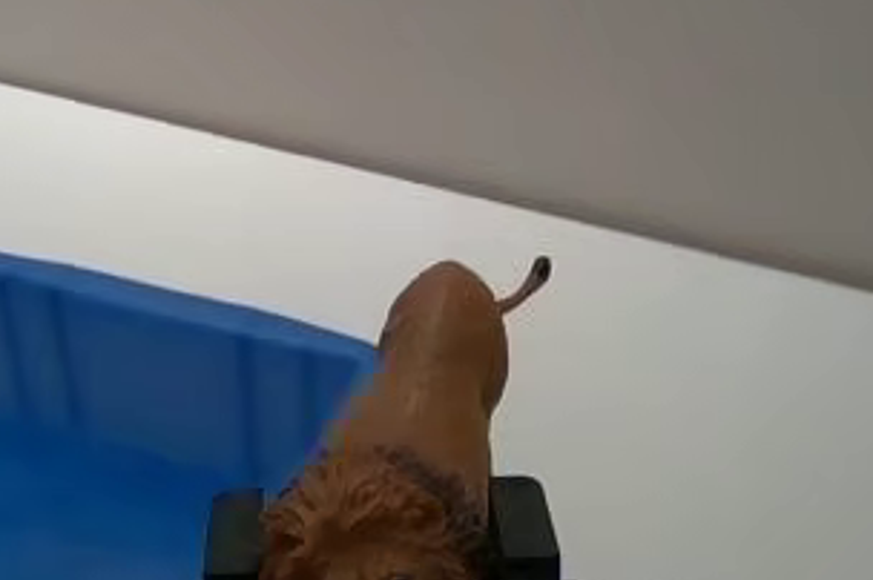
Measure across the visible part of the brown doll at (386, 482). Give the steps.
Real size ~ 2.6 cm
Edges: (305, 465), (487, 503)
Apparent size = sqrt((487 - 305)**2 + (503 - 465)**2) = 186 px
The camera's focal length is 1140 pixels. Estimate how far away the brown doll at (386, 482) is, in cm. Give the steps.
Depth = focal length * real size / apparent size = 1140 * 2.6 / 186 = 15.9 cm
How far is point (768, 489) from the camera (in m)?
0.410
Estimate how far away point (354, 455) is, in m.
0.158
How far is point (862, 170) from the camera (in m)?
0.496
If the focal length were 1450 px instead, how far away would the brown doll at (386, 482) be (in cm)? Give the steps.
Depth = focal length * real size / apparent size = 1450 * 2.6 / 186 = 20.3 cm
